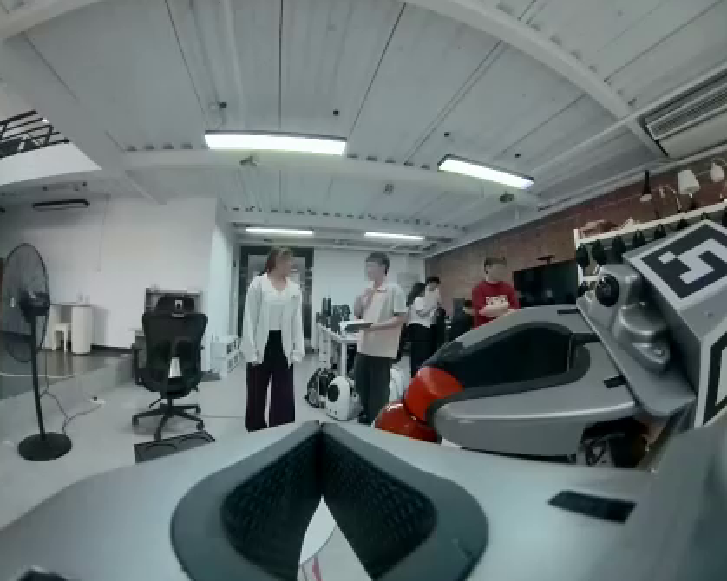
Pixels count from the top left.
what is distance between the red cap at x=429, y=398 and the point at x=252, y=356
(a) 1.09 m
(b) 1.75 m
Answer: (b) 1.75 m
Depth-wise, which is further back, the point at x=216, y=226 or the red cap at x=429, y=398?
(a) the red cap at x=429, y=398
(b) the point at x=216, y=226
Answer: (b) the point at x=216, y=226
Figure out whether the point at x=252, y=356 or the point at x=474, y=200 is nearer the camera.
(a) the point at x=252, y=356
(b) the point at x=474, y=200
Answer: (a) the point at x=252, y=356
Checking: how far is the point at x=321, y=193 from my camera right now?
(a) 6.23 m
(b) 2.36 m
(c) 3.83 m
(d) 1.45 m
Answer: (c) 3.83 m
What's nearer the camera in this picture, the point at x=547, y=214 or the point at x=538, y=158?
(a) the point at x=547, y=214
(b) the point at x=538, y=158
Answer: (b) the point at x=538, y=158
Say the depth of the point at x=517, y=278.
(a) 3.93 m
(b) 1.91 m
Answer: (a) 3.93 m
